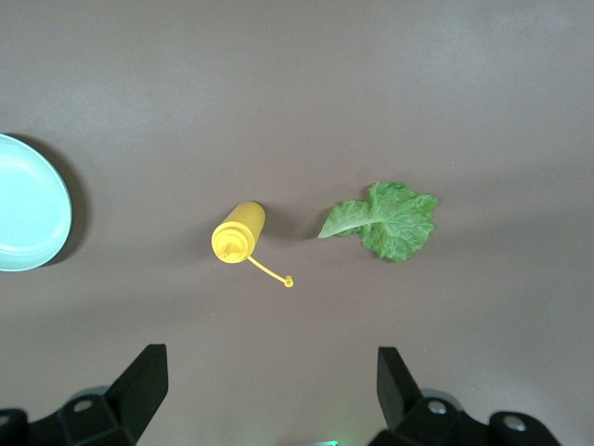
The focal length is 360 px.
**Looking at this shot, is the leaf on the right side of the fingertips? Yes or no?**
yes

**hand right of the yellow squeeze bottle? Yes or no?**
yes

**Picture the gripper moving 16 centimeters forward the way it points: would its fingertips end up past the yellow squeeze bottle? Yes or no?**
no

